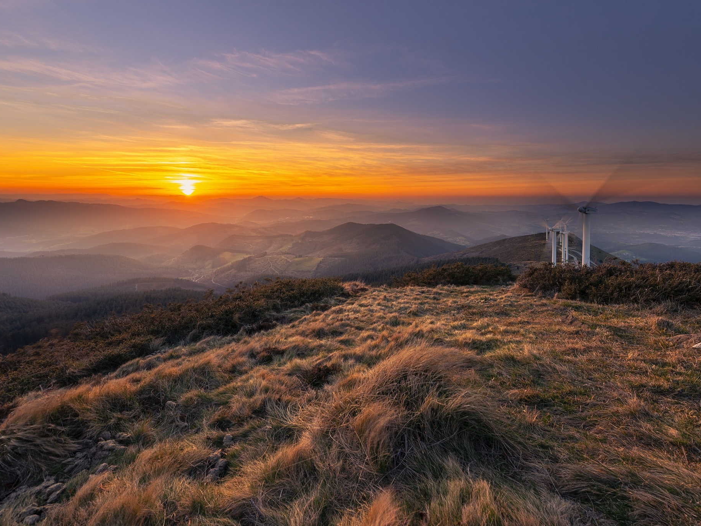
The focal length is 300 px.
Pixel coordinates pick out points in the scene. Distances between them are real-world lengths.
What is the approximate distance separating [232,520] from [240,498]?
0.77 feet

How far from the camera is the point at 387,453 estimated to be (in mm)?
3388

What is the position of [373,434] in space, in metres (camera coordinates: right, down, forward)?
(0.28, 2.02, 3.51)

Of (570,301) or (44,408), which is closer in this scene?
(44,408)

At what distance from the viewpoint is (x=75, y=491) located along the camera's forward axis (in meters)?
3.80

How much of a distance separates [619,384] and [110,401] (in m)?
9.05

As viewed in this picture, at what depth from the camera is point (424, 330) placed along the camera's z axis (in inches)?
343

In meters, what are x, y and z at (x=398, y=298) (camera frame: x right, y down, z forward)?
(2.70, 1.98, 16.45)

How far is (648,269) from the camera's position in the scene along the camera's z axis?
1194 cm

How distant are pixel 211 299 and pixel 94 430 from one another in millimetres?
15709

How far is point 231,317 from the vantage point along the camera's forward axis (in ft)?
48.1

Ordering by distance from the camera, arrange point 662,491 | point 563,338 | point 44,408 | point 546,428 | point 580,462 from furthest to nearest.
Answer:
1. point 563,338
2. point 44,408
3. point 546,428
4. point 580,462
5. point 662,491

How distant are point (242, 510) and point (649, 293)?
12881 mm

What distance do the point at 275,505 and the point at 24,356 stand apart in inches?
724

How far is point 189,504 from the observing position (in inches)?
125

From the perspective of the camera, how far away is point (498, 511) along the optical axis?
2.48 metres

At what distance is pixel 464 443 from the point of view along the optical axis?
3.52 metres

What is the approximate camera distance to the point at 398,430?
3645 mm

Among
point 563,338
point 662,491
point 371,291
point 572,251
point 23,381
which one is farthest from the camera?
point 572,251

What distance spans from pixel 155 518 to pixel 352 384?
293cm

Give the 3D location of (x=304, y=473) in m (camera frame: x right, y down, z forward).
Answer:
(-0.51, 2.40, 3.41)

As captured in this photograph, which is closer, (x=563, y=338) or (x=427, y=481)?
(x=427, y=481)

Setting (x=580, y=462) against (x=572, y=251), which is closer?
(x=580, y=462)
